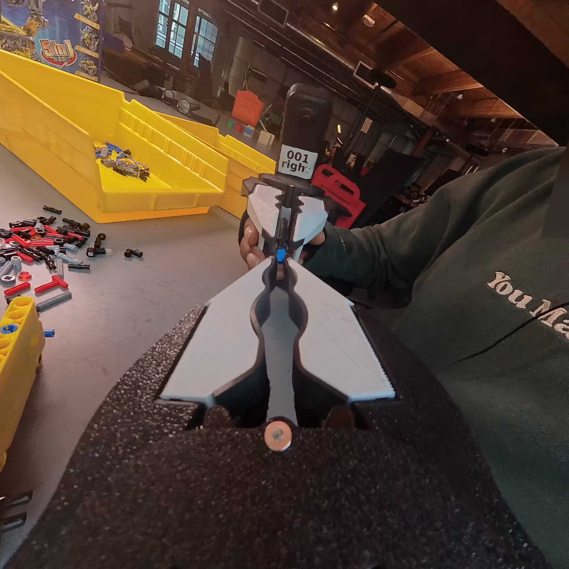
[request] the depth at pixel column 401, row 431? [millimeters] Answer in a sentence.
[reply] Pixel column 401, row 431 has a depth from the camera of 57 mm.
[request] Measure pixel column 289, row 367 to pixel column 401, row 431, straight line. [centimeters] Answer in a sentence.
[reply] The distance separating pixel column 289, row 367 and pixel column 401, row 431 is roughly 20.0 cm.
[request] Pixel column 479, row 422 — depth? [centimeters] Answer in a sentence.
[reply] Measured from the camera, pixel column 479, row 422 is 16.8 cm away.
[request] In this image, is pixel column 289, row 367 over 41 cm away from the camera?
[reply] no
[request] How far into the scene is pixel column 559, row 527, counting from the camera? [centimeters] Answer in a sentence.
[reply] In camera coordinates, pixel column 559, row 527 has a depth of 13.1 cm.
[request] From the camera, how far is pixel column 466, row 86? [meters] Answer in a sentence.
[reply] The range from the camera to pixel column 466, row 86 is 4.115 m.
